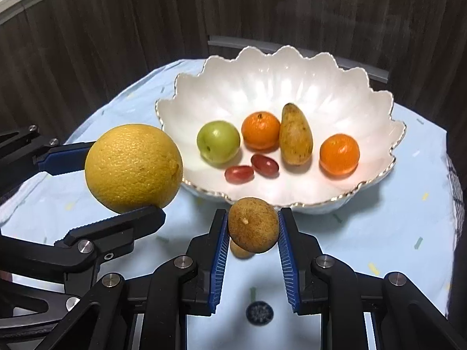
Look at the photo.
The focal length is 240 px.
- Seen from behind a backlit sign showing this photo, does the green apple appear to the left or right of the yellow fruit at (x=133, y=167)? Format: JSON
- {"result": "left"}
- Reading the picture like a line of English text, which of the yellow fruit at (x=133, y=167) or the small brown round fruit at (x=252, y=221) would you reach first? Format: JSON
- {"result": "the yellow fruit"}
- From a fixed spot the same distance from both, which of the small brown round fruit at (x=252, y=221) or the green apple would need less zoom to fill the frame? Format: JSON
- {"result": "the green apple"}
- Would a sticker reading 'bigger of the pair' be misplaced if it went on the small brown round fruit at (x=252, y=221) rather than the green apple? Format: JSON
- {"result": "yes"}
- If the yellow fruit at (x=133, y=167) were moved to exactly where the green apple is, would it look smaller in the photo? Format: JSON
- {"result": "yes"}
